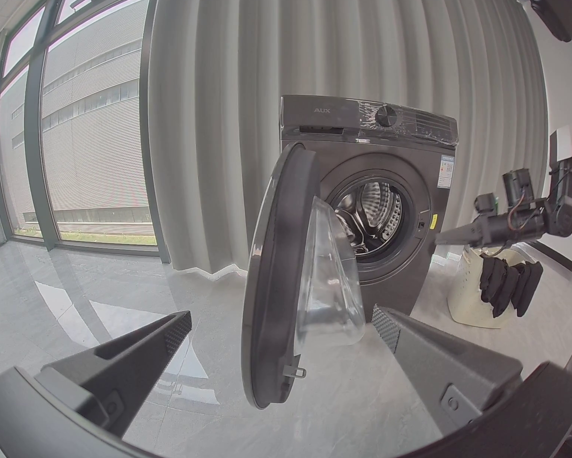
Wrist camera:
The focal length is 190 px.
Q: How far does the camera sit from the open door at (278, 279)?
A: 0.167 metres
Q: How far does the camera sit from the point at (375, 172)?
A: 0.531 metres
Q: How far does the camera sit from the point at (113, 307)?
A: 0.747 metres
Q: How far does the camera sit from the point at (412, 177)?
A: 0.535 metres
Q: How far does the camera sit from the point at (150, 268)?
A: 1.106 metres
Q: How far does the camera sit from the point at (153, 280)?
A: 1.000 metres
